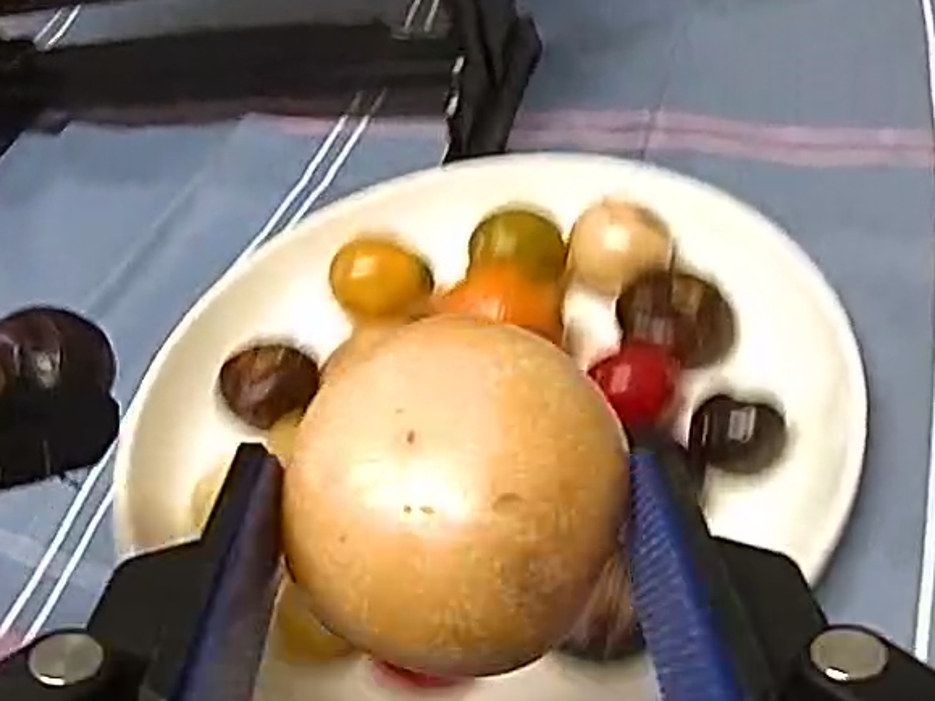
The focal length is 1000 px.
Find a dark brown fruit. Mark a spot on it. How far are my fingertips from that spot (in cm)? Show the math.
Where the fingertips would meet: at (471, 490), depth ≈ 12.9 cm
Dark brown fruit: at (667, 309), depth ≈ 34.4 cm
Ahead = object depth − fingertip depth = 34.4 − 12.9 = 21.5 cm
Right of the fingertips ≈ 7.1 cm
Down from the fingertips ≈ -0.4 cm
Total distance = √(ahead² + right² + down²) = √(21.5² + 7.1² + (-0.4)²) = 22.6 cm
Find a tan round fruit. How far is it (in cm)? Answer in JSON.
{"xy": [461, 462], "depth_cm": 10.9}
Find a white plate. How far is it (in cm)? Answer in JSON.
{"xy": [793, 354], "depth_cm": 32.3}
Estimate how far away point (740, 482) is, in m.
0.302
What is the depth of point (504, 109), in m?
0.483
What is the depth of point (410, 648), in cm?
10.9
